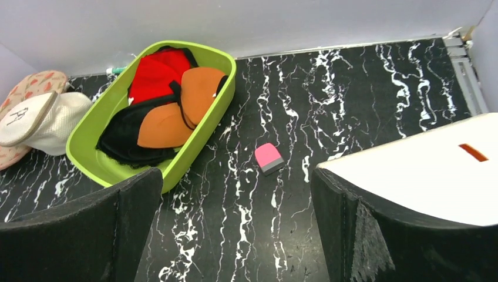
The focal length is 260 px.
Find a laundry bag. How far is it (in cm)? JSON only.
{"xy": [39, 123], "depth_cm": 52.5}
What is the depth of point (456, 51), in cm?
51.5
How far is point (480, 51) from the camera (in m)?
0.506
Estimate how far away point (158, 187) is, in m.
0.140
